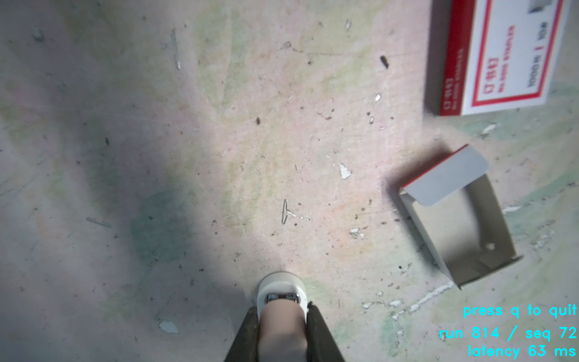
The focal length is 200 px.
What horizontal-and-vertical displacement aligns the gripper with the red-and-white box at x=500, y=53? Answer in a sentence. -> Aligning the claw with the red-and-white box at x=500, y=53 in the end effector's frame takes 7.5 centimeters right and 9.7 centimeters up.
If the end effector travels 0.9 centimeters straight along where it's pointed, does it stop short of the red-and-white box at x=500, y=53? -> yes
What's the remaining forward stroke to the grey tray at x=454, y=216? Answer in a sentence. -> The forward offset of the grey tray at x=454, y=216 from the gripper's fingertips along the gripper's pointing direction is 2.3 centimeters.
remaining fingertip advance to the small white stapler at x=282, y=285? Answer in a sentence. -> Along the tool axis, the small white stapler at x=282, y=285 sits beyond the tool tip by 1.7 centimeters.
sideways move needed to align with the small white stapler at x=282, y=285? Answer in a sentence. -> Centering the tool tip on the small white stapler at x=282, y=285 calls for a sideways translation of 0.1 centimeters right.
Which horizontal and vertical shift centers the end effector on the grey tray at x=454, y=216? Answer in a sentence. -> Centering the claw on the grey tray at x=454, y=216 means moving it 8.7 centimeters right and 3.5 centimeters up.
